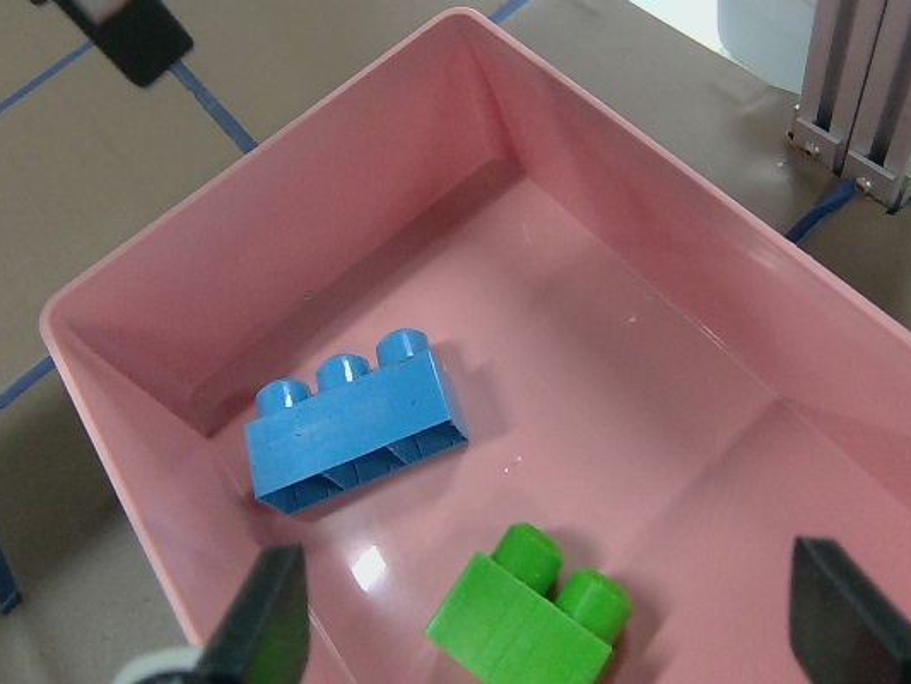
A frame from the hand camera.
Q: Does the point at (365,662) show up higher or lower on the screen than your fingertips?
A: Lower
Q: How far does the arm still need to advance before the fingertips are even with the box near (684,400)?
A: Around 20.2 centimetres
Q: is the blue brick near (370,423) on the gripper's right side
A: No
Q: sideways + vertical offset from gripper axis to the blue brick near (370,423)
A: Left by 6.4 centimetres, down by 3.1 centimetres
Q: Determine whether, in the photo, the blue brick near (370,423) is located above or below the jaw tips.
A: Above
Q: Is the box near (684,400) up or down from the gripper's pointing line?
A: Down
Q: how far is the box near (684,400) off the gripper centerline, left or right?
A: Right by 7.8 centimetres
